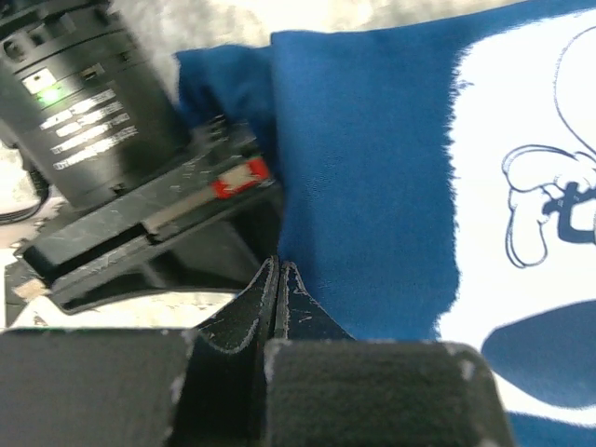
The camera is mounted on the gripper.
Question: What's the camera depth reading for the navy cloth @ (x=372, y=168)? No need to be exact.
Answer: About 18 cm.

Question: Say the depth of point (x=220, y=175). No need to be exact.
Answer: About 13 cm.

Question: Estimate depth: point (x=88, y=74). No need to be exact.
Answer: About 12 cm.

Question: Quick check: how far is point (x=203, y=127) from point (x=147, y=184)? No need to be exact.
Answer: About 5 cm.

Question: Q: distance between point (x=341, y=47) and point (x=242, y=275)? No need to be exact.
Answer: About 12 cm.

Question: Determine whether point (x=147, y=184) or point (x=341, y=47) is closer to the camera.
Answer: Point (x=147, y=184).

